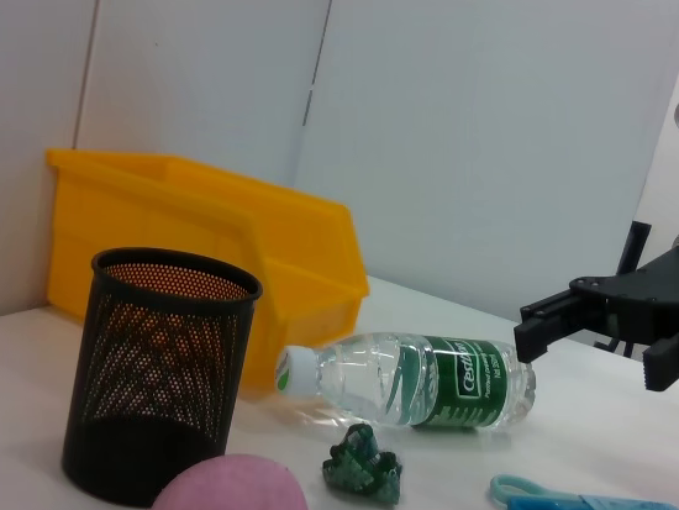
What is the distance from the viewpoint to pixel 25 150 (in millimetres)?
530

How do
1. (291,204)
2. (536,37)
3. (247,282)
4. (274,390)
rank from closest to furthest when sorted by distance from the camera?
(247,282)
(274,390)
(291,204)
(536,37)

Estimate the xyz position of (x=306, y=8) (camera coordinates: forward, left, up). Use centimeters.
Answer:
(86.0, 3.7, 28.3)

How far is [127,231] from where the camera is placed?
533 mm

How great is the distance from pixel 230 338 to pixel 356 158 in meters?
0.603

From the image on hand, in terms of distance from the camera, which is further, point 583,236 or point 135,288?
point 583,236

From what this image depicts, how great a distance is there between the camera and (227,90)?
753 millimetres

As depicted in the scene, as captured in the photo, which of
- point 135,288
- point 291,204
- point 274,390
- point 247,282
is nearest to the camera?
point 135,288

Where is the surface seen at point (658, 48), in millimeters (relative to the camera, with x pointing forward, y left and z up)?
(811, -339, 220)

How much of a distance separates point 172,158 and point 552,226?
0.443m

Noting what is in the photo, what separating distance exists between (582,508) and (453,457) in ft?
0.268

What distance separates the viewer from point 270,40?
0.806m

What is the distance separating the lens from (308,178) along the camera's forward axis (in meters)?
0.953

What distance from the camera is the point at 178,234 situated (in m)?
0.511

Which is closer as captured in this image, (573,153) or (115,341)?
(115,341)

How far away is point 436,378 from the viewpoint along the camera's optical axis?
487mm

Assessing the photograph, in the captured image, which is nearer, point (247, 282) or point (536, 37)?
point (247, 282)

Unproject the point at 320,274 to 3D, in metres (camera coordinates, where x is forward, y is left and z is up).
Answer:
(0.609, 0.016, -0.016)

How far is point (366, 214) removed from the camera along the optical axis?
93.5 cm

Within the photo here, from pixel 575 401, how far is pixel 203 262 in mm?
381

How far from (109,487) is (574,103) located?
26.50 inches

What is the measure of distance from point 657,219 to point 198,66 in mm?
1947

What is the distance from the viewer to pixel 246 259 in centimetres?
48.4
